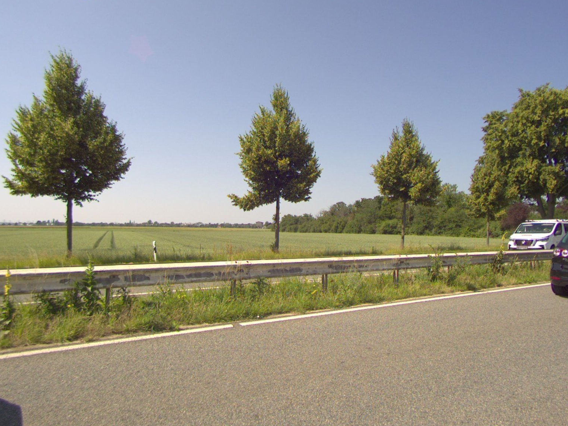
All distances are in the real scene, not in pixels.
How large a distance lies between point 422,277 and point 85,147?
53.2 feet

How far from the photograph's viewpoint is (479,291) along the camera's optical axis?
316 inches

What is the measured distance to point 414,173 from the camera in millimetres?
28396

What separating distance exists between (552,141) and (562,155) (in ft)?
10.3

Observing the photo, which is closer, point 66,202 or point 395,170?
point 66,202

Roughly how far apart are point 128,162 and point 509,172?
39368 millimetres

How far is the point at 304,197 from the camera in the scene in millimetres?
24002

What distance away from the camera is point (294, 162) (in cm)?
2498

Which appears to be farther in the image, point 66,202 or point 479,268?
point 66,202

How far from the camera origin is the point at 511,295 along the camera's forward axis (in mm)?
7830

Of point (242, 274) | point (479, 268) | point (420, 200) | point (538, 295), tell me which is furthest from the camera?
point (420, 200)

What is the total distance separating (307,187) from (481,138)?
32.0 m

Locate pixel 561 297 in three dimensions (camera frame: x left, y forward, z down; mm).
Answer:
(-5541, 7706, 1638)

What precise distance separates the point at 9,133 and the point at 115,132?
183 inches

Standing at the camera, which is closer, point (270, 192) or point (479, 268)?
point (479, 268)

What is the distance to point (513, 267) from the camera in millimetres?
10343

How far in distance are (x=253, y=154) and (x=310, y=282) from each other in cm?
1638

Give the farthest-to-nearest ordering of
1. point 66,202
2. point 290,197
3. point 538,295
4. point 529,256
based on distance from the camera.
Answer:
point 290,197 > point 66,202 > point 529,256 > point 538,295

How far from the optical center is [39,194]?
16592 mm

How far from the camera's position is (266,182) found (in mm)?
23938

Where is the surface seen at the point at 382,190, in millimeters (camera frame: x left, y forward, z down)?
(-7977, 30457, -1796)

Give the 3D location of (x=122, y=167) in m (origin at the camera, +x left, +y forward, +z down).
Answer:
(8.79, 19.39, -2.39)

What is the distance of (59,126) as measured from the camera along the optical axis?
15.8 metres
